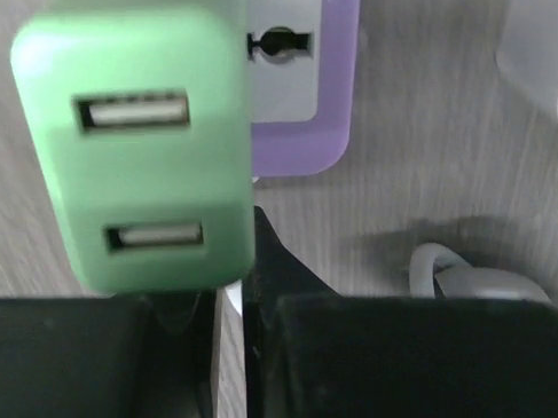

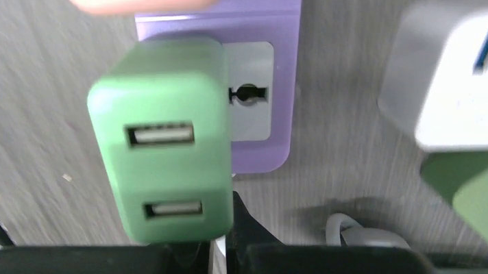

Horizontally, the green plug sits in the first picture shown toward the left.
